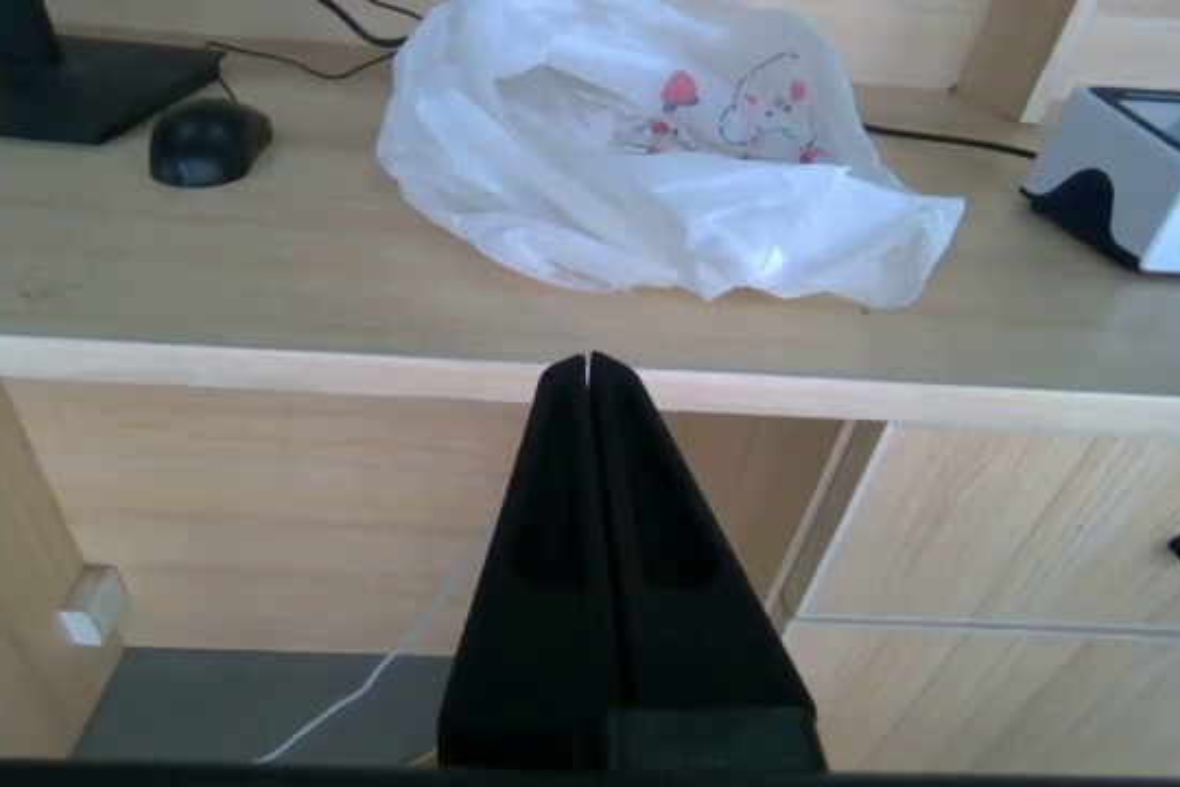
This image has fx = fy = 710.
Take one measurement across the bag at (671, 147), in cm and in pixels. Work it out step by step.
Actual size ~ 24.4 cm
Opposite edges: (381, 136), (874, 156)
Size in pixels = sqrt((874 - 381)**2 + (156 - 136)**2) = 493 px
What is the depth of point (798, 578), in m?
0.339
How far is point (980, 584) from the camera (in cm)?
33.7
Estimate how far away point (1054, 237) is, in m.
0.403
